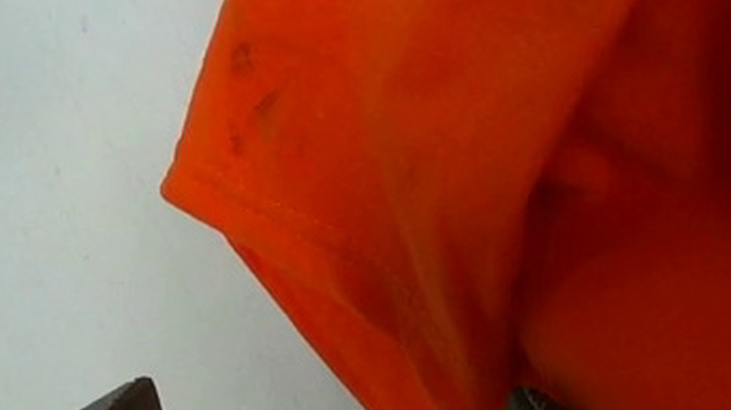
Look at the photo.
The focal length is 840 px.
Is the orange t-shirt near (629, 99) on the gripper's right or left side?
right
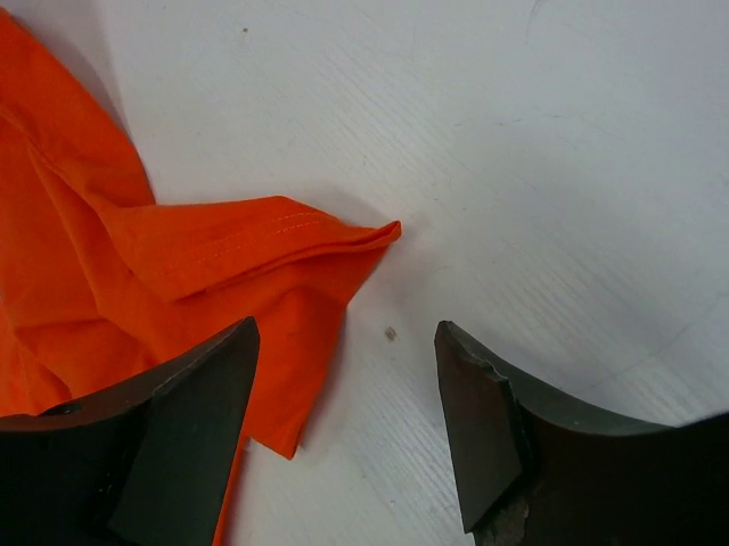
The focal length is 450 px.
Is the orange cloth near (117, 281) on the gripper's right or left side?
left
